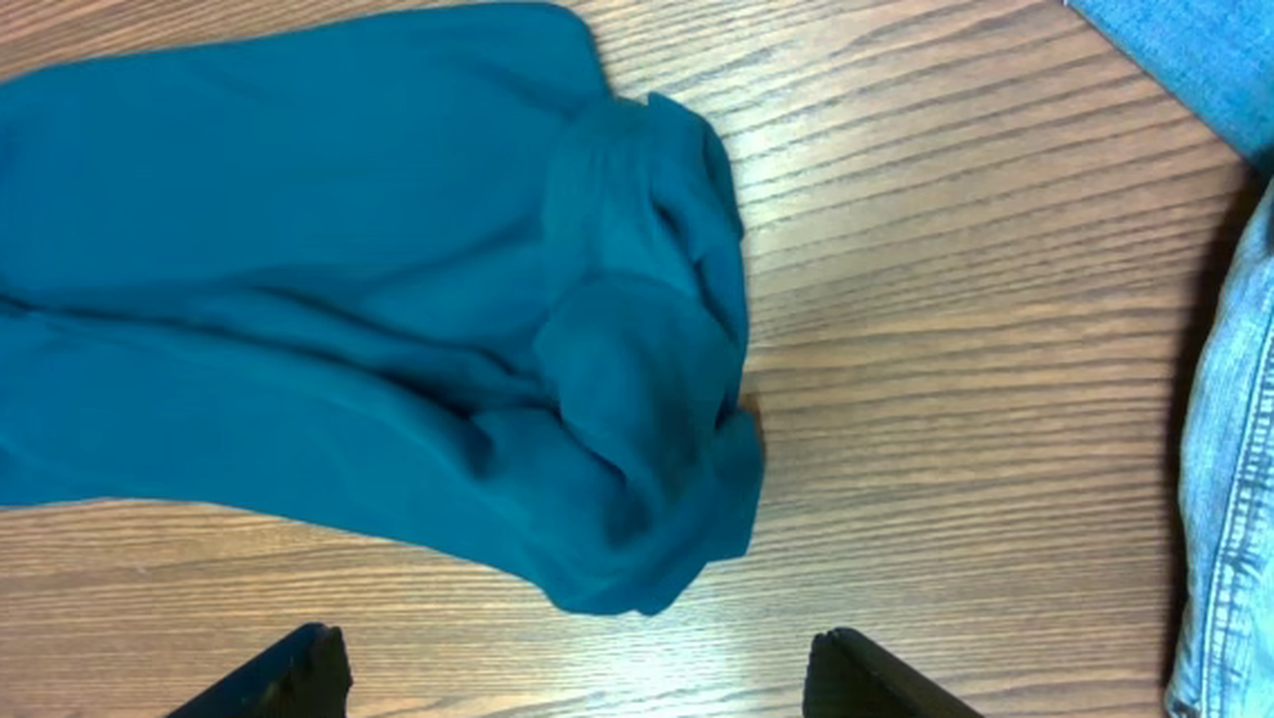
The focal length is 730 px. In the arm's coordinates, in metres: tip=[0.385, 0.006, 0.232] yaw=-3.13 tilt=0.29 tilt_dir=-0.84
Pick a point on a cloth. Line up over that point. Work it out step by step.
Cloth: at (1234, 678)
Going straight down, the gripper lands at: (675, 382)
Gap right in the image ≈ 0.217 m
Gap up in the image ≈ -0.108 m
Image right, in the arm's axes = (cos(yaw), sin(yaw)) = (cos(-3.13), sin(-3.13)) = (-1.000, -0.012)
Image up, in the arm's axes = (-sin(yaw), cos(yaw)) = (0.012, -1.000)
Move = gap right · image right + gap up · image up = 0.217 · (-1.000, -0.012) + (-0.108) · (0.012, -1.000) = (-0.218, 0.105) m
Target = tip + move = (0.385, 0.006) + (-0.218, 0.105) = (0.167, 0.111) m
Distance to move = √((-0.218)² + 0.105²) = 0.242 m
Lined up before moving (within 0.02 m)? 0.242 ≥ 0.02, so no
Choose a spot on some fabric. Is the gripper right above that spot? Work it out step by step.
Fabric: at (305, 276)
Going straight down, the gripper lands at: (675, 382)
Gap right in the image ≈ -0.183 m
Gap up in the image ≈ 0.038 m
Image right, in the arm's axes = (cos(yaw), sin(yaw)) = (cos(-3.13), sin(-3.13)) = (-1.000, -0.012)
Image up, in the arm's axes = (-sin(yaw), cos(yaw)) = (0.012, -1.000)
Move = gap right · image right + gap up · image up = -0.183 · (-1.000, -0.012) + 0.038 · (0.012, -1.000) = (0.183, -0.036) m
Target = tip + move = (0.385, 0.006) + (0.183, -0.036) = (0.568, -0.030) m
Distance to move = √(0.183² + (-0.036)²) = 0.187 m
Lined up (within 0.02 m)? 0.187 ≥ 0.02, so no
